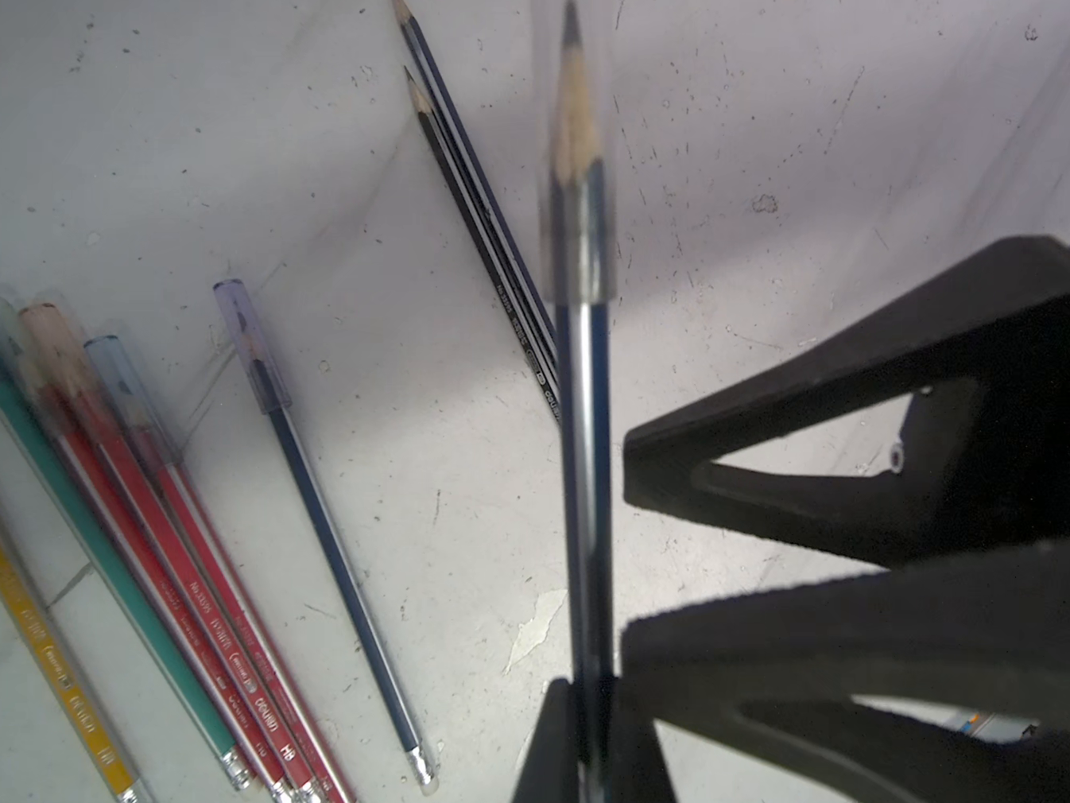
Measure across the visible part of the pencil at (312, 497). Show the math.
True size ≈ 20.0 cm
Edges: (225, 281), (430, 792)
Size in the image = sqrt((430 - 225)^2 + (792 - 281)^2) = 551 px
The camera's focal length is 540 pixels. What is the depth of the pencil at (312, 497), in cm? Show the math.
Distance = focal length * true size / size in the image = 540 * 20.0 / 551 = 19.6 cm
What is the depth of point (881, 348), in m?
0.087
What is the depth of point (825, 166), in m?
0.281
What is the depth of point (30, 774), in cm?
18.0
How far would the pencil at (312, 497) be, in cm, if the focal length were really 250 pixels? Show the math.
Distance = focal length * true size / size in the image = 250 * 20.0 / 551 = 9.1 cm
